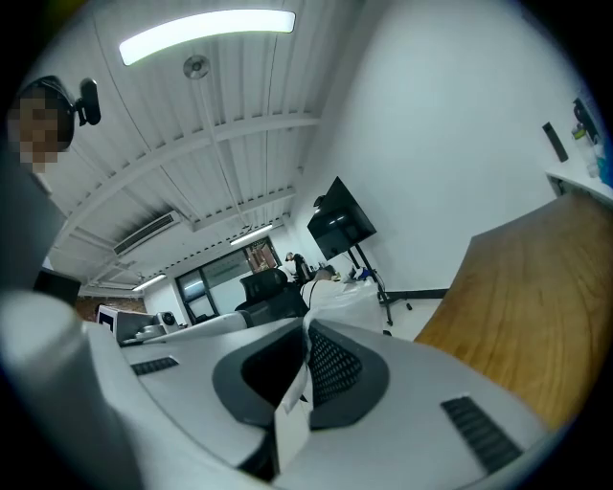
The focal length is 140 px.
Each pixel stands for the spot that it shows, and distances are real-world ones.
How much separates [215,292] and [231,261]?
99.4 centimetres

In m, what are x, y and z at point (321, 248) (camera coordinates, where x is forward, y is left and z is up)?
(2.265, -0.244, -0.104)

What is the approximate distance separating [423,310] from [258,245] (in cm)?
407.1

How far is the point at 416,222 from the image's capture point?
116.8 cm

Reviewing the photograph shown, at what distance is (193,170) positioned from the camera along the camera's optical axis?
1545mm

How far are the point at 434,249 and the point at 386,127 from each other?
3.928 ft

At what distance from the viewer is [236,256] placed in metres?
3.98

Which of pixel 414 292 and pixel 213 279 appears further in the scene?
pixel 213 279

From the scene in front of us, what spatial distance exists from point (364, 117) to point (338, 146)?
1.709 feet

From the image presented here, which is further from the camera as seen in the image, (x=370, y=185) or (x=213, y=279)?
(x=213, y=279)

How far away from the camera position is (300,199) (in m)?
3.18

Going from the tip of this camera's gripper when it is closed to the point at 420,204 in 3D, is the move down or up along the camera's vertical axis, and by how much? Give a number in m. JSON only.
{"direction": "up", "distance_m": 0.386}

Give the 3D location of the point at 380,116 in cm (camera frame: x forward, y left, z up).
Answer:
(96.9, -67.8, 114.0)

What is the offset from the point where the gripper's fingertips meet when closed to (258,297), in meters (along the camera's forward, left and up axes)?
(0.666, 0.267, -0.265)

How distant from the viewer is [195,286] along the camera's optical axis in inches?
136.54

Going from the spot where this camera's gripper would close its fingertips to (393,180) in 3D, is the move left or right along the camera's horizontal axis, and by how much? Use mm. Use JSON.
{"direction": "right", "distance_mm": 848}

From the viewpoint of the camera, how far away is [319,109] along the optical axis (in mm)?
1507

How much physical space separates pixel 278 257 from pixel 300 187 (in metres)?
2.18

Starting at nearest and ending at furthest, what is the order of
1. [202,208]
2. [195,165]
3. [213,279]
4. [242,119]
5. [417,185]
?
[417,185] < [242,119] < [195,165] < [202,208] < [213,279]

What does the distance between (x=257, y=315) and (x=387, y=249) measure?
62.01 inches

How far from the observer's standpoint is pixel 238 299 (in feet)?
12.14

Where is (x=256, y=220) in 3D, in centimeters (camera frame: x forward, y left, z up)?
(371.4, 133.0, 56.8)

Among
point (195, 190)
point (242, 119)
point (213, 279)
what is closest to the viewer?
point (242, 119)

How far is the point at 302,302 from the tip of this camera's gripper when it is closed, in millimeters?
911

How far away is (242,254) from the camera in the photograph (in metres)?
4.05

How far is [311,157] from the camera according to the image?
2157 mm

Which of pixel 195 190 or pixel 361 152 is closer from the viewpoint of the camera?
pixel 361 152
